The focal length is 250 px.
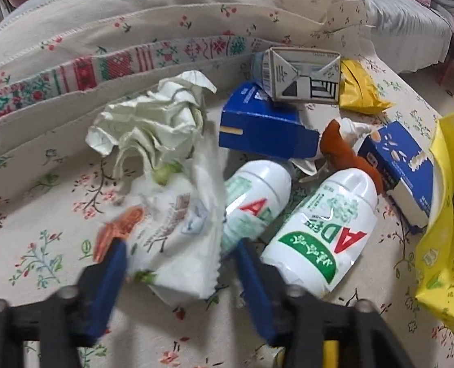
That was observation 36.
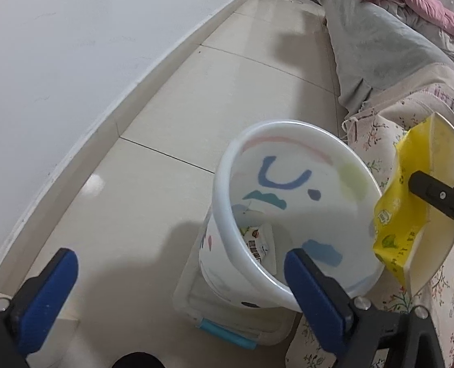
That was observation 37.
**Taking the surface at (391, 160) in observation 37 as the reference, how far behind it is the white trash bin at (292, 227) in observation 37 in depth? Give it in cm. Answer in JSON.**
{"value_cm": 11.6}

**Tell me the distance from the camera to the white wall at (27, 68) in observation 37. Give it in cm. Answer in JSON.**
{"value_cm": 23.8}

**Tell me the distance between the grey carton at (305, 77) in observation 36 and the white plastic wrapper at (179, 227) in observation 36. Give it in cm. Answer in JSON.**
{"value_cm": 11.8}

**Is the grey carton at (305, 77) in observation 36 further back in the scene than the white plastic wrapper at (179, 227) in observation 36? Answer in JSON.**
{"value": true}

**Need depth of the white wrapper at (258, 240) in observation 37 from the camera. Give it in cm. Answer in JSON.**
{"value_cm": 37.4}

